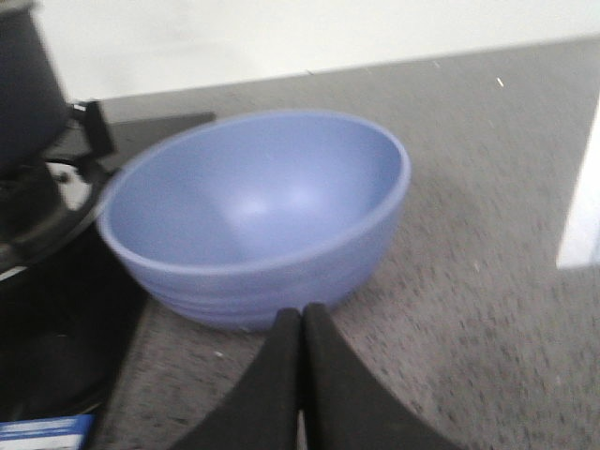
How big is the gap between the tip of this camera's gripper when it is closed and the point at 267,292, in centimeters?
6.1

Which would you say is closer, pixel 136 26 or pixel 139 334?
pixel 139 334

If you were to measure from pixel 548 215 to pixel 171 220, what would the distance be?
227mm

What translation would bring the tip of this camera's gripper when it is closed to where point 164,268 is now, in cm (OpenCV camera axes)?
(-5.3, -1.2, 5.6)

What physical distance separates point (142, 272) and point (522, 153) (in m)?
0.293

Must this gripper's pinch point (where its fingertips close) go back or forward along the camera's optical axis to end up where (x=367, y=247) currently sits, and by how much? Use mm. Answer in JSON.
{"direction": "forward", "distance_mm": 72}

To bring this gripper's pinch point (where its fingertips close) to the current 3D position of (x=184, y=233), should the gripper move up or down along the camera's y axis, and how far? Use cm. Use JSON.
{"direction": "up", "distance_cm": 2.2}

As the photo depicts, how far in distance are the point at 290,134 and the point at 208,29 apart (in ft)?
1.041

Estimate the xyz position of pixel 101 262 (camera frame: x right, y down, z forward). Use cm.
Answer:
(-12.9, 3.1, 29.6)

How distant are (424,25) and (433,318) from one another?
1.386ft

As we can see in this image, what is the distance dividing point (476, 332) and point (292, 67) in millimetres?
431

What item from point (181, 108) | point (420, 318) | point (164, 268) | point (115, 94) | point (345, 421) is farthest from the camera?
point (115, 94)

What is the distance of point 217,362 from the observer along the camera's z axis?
0.736ft

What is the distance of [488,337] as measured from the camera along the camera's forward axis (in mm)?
216

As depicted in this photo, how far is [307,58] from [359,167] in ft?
1.098

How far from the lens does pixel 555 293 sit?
0.233 metres

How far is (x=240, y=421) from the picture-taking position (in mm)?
68

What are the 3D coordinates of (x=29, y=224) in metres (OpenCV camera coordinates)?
(-0.190, 0.006, 0.321)

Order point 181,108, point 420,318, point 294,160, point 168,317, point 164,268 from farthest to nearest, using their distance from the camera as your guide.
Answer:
point 181,108 > point 294,160 > point 168,317 > point 420,318 > point 164,268

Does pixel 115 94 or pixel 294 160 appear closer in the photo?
pixel 294 160

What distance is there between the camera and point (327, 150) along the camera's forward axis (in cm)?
28.0

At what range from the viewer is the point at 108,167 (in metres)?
0.410

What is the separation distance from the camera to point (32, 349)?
24.3cm

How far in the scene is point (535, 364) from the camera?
20.1 centimetres

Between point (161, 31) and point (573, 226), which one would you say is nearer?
point (573, 226)

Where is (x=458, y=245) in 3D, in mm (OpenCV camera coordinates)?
(92, 18, 272)

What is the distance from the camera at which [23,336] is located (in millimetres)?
252
